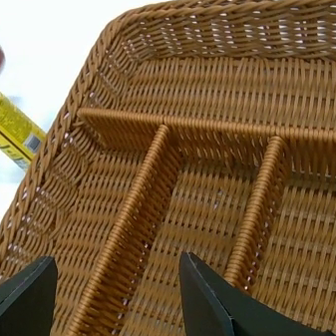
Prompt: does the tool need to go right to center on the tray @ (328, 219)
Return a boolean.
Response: True

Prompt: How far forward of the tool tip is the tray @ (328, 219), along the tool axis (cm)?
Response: Around 8.5 cm.

